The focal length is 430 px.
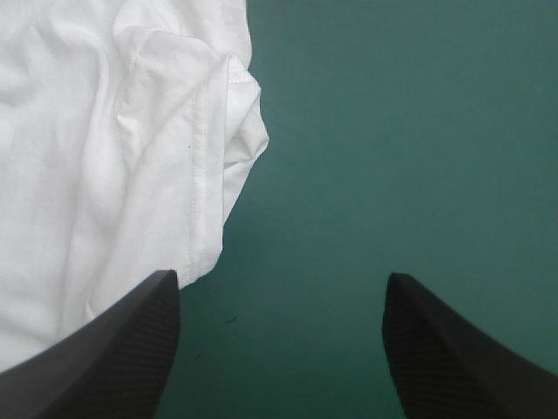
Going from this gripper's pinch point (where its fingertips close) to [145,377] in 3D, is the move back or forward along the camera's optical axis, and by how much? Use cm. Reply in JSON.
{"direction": "back", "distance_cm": 2.7}

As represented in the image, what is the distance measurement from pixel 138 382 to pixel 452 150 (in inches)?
11.59

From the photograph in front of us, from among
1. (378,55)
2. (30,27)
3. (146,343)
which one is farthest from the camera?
(378,55)

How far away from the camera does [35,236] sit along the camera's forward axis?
0.273 metres

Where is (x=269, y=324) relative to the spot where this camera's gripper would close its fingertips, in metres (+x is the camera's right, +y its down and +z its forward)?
(-0.007, 0.062, 0.178)

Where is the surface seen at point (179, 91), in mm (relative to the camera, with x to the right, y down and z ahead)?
(-63, -62, 273)

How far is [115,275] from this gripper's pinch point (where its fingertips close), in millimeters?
165

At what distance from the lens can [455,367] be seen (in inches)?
3.13

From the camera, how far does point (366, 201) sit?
1.032ft

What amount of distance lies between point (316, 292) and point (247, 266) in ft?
0.176

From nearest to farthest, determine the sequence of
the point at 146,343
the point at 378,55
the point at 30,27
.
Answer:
1. the point at 146,343
2. the point at 30,27
3. the point at 378,55

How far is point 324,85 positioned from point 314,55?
23 millimetres

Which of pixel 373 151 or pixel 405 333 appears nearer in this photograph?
pixel 405 333

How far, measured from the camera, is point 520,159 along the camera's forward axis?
33.8 cm

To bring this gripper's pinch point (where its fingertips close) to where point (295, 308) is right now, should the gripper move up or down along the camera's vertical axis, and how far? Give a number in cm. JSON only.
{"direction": "down", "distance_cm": 5.2}

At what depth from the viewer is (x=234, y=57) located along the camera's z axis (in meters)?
0.275

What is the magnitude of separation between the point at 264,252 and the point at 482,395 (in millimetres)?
236

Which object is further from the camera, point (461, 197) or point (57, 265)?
point (461, 197)

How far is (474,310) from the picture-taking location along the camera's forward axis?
32.8cm

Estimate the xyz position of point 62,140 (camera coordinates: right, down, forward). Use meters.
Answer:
(-0.136, -0.031, 0.273)

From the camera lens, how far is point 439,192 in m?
0.325

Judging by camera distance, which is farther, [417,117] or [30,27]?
[417,117]

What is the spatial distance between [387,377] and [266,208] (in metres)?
0.152

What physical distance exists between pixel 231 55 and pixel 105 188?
4.61 inches

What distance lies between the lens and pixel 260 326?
11.78 inches

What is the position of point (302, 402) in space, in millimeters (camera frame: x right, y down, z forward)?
(17, 149, 303)

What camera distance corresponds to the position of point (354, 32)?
1.030 feet
